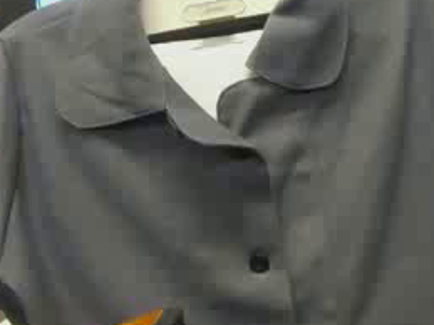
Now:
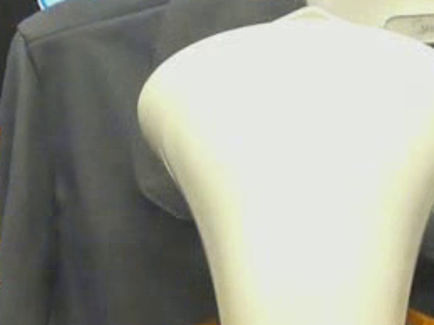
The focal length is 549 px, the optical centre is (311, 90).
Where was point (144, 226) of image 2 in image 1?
[64, 137]
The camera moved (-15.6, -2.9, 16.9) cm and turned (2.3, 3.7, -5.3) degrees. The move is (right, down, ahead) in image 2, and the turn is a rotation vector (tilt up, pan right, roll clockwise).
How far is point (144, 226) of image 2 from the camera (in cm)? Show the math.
Same point in image 1: (64, 137)
Lens distortion: too large to triangulate
Estimated depth ≈ 22.6 cm
